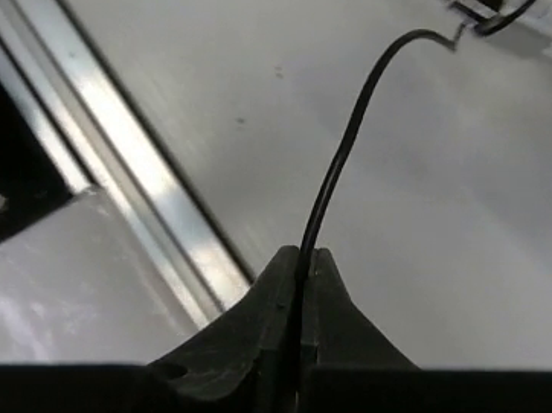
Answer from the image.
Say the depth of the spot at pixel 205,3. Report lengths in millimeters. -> The depth is 376 millimeters.
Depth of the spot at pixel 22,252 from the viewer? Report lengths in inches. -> Its depth is about 12.8 inches.
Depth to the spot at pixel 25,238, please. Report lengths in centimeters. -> Estimated at 32.7 centimeters.
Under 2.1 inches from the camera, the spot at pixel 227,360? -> No
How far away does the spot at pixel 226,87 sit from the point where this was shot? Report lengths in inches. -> Roughly 14.4 inches.
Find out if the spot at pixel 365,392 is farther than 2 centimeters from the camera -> Yes
